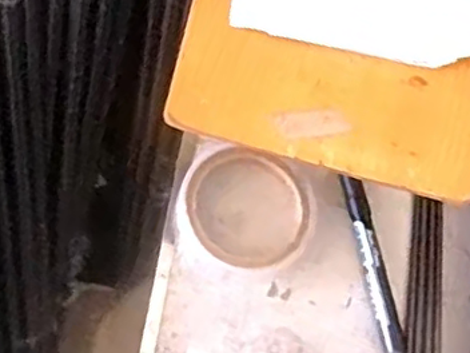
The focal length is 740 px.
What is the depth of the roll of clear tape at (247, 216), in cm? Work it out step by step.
Opposite edges: (183, 208), (312, 208)
True size ~ 9.3 cm
Apparent size = 312 - 183 = 129 px
Distance from the camera = focal length * true size / apparent size = 740 * 9.3 / 129 = 53.3 cm
